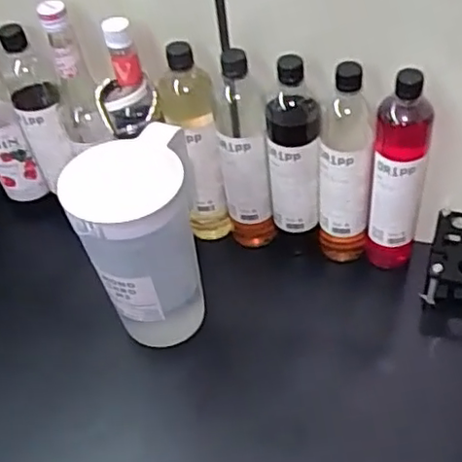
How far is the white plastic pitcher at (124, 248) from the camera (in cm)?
73.1
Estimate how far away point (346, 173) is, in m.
0.77
